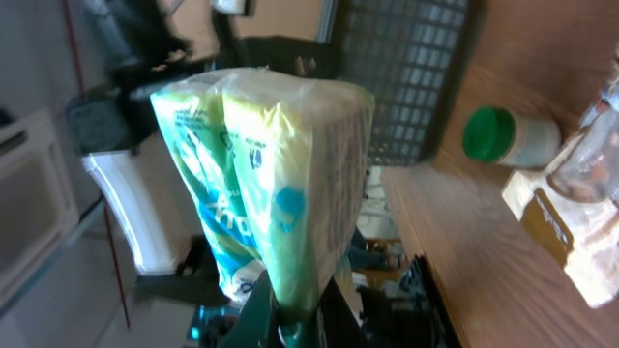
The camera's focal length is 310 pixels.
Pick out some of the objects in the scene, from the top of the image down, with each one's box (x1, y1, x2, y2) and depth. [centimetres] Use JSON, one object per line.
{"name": "gray plastic basket", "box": [322, 0, 473, 166], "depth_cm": 55.6}
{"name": "green lid jar", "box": [462, 106, 561, 167], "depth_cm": 35.1}
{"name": "white brown package", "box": [502, 130, 619, 307], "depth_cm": 28.8}

